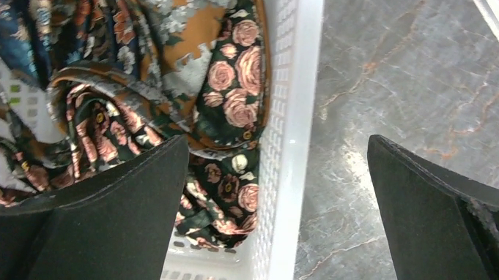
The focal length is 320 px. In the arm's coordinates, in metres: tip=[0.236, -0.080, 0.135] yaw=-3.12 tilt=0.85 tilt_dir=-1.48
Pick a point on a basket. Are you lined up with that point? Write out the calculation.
Basket: pixel (274, 251)
Where the gripper would land, going straight down: (281, 134)
Offset right in the image ≈ -0.003 m
Offset up in the image ≈ -0.066 m
Image right, in the arm's axes = (cos(yaw), sin(yaw)) = (cos(-3.12), sin(-3.12)) = (-1.000, -0.022)
Image up, in the arm's axes = (-sin(yaw), cos(yaw)) = (0.022, -1.000)
Move = offset right · image right + offset up · image up = -0.003 · (-1.000, -0.022) + (-0.066) · (0.022, -1.000) = (0.002, 0.066) m
New position = tip + move = (0.236, -0.080) + (0.002, 0.066) = (0.238, -0.014) m
Length of the move = √(0.002² + 0.066²) = 0.066 m
Lined up (within 0.02 m)? 0.066 ≥ 0.02, so no
